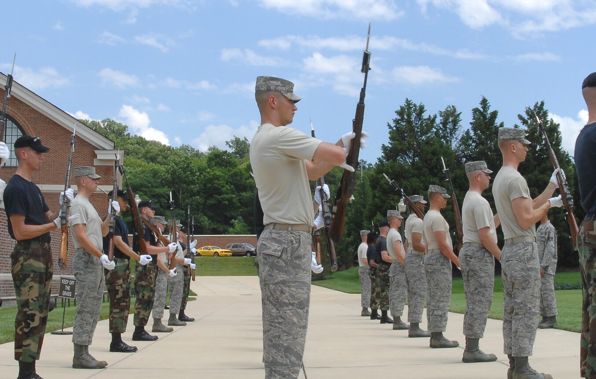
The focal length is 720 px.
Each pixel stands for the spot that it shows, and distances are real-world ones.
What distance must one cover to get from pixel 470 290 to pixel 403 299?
5048 mm

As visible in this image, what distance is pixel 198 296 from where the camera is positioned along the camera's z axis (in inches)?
1171

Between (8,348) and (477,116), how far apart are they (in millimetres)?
35590

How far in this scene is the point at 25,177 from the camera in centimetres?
681

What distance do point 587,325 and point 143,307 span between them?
26.0 feet

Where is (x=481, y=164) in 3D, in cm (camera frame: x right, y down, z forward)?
(225, -31, 883)

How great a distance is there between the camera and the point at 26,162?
264 inches

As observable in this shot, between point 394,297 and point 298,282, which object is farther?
point 394,297

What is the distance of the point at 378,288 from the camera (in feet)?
50.7

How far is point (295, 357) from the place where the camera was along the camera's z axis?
4.73 metres

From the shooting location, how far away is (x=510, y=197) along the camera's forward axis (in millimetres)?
6630

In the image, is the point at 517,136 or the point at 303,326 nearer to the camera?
the point at 303,326

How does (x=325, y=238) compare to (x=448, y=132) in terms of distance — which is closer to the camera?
(x=325, y=238)

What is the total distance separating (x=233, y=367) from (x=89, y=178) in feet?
9.23

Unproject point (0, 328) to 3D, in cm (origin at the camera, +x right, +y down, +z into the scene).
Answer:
(-510, 238, 1235)

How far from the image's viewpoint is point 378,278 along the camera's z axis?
49.9 feet

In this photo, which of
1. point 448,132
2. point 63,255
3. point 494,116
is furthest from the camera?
point 448,132

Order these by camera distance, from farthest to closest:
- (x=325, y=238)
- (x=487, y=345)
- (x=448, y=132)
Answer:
(x=448, y=132), (x=487, y=345), (x=325, y=238)

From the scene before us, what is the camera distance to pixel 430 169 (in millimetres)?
41022

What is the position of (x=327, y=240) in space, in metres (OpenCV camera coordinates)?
(0.23, 0.39, 5.61)

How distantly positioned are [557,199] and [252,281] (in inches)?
1529

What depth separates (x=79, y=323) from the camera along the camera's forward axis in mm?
7927

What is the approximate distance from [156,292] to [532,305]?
26.6 feet
